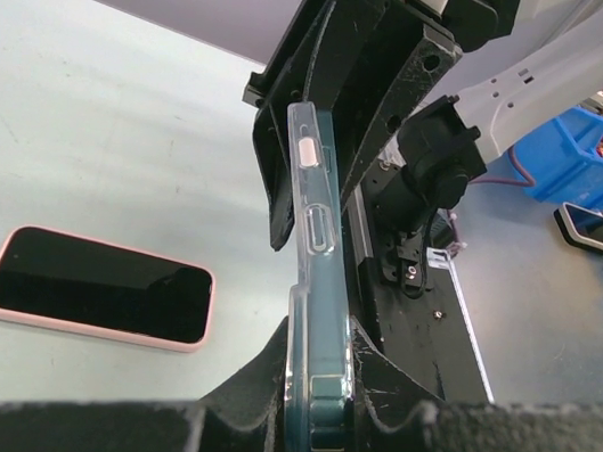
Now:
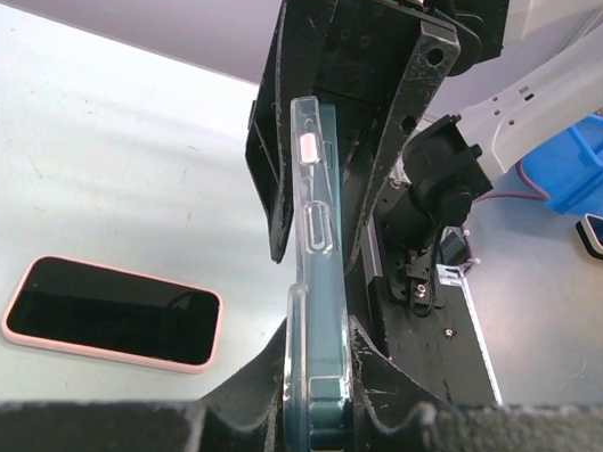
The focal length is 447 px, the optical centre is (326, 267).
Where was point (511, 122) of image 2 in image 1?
[510, 104]
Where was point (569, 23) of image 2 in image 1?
[556, 12]
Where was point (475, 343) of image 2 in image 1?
[463, 325]
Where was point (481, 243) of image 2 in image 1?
[467, 227]
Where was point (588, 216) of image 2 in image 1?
[566, 205]
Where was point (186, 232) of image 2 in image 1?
[174, 206]
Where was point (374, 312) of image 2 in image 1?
[364, 292]
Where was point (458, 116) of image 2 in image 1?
[456, 97]
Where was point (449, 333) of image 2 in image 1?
[438, 314]
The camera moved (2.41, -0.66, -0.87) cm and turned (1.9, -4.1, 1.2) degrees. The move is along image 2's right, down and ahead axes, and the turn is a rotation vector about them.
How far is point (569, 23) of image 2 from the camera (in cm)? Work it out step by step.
Same point in image 1: (556, 12)
Lens distortion: small
With the camera's turn undone = (556, 12) rotated by (-1.9, 4.1, -1.2) degrees = (588, 16)
Disparity in x = 588 - 569 = 19 px
Pixels from centre = 588 - 326 = 262 px
Depth = (focal length * move right - pixels from centre * move ahead) / disparity = (447 * 2.41 - 262 * (-0.87)) / 19 = (1077.27 - (-227.94)) / 19 = 1305.21 / 19 = 68.7 cm
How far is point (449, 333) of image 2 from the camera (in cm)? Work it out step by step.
Same point in image 1: (438, 314)
Lens distortion: small
With the camera's turn undone = (438, 314) rotated by (-1.9, 4.1, -1.2) degrees = (474, 327)
Disparity in x = 474 - 449 = 25 px
Pixels from centre = 474 - 326 = 148 px
Depth = (focal length * move right - pixels from centre * move ahead) / disparity = (447 * 2.41 - 148 * (-0.87)) / 25 = (1077.27 - (-128.76)) / 25 = 1206.03 / 25 = 48.2 cm
